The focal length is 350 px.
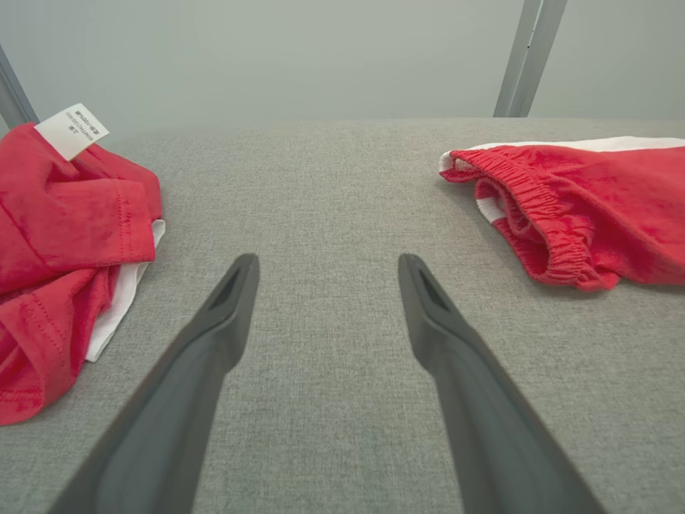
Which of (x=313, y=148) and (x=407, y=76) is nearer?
(x=313, y=148)

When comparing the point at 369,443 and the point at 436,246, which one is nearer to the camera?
the point at 369,443

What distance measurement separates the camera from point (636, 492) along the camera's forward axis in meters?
0.146

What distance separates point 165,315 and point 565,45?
81.6 cm

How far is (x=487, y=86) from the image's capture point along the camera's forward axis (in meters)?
0.695

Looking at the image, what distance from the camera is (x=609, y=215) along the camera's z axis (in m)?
0.197

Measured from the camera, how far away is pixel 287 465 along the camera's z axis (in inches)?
5.84

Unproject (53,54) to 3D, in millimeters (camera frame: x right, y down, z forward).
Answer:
(-549, -385, 593)

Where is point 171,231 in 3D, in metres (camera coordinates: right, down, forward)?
(-0.126, -0.019, 0.249)

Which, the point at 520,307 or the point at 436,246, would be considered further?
the point at 436,246

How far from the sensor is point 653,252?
0.196 metres

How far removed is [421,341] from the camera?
0.285ft

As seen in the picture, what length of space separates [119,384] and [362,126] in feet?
1.126

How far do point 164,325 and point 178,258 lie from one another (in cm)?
5.4

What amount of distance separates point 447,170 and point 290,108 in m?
0.521

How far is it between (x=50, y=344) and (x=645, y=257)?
31.2cm

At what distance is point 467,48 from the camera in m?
0.646

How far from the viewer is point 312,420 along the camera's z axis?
0.525 feet

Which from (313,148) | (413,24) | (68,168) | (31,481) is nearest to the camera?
(31,481)

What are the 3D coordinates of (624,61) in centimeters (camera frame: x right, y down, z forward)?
(54.5, -37.7, 67.4)

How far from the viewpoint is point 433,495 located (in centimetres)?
14.4

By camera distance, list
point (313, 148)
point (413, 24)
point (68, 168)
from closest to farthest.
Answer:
point (68, 168), point (313, 148), point (413, 24)

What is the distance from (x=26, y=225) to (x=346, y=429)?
192 millimetres
